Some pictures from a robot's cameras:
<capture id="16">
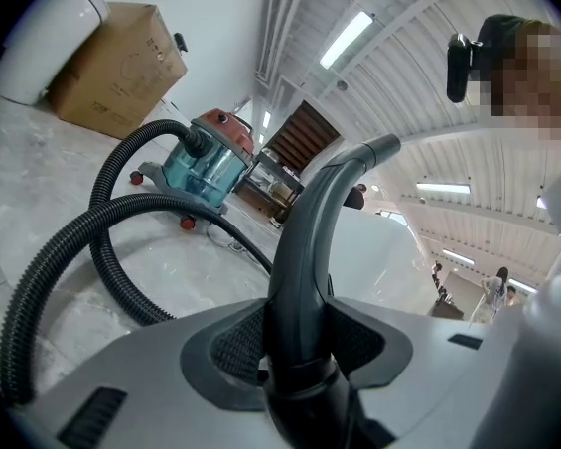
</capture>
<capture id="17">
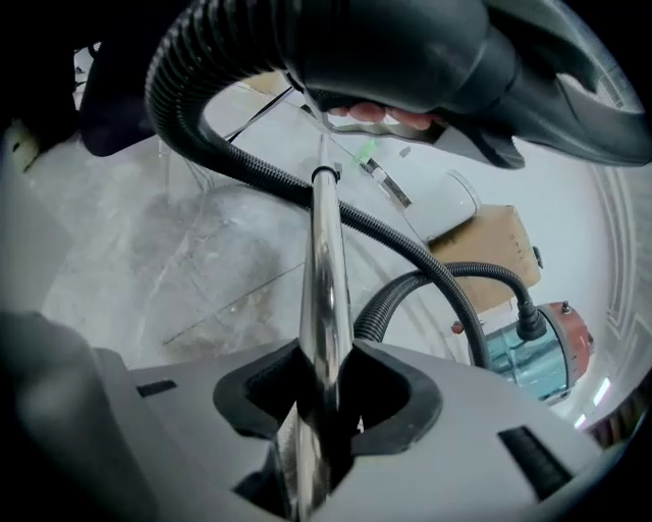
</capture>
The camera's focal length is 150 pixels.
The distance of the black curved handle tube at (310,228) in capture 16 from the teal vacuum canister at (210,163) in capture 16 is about 52.9 cm.
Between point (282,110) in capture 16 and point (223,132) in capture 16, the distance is 451.3 cm.
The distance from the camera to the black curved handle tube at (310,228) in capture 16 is 11.3 cm.
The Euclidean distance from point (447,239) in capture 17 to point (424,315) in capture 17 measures 87.9 cm.
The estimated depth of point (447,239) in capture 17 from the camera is 91.6 cm.
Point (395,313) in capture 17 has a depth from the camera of 25.6 cm.
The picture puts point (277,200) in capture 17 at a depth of 20.8 cm.
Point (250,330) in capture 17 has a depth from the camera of 10.8 cm.
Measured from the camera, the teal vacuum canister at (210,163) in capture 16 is 50.5 cm away.
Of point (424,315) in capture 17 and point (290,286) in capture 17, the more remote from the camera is point (424,315) in capture 17.
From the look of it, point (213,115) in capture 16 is 46.0 cm from the camera.
